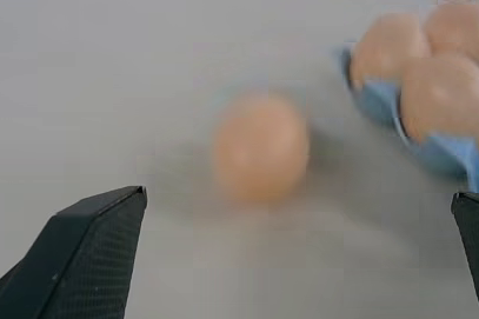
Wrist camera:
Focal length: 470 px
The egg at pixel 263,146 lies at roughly 17.3 cm from the camera.
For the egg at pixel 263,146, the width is 3.7 cm.
